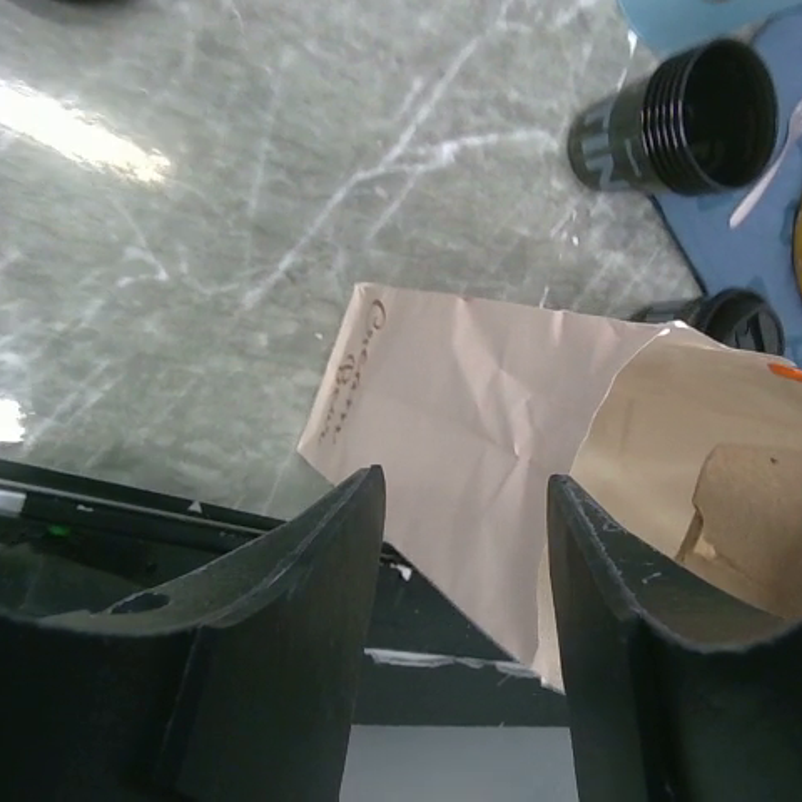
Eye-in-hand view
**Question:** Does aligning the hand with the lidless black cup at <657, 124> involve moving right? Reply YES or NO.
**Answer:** YES

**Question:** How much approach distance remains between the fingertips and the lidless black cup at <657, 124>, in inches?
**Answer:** approximately 11.7 in

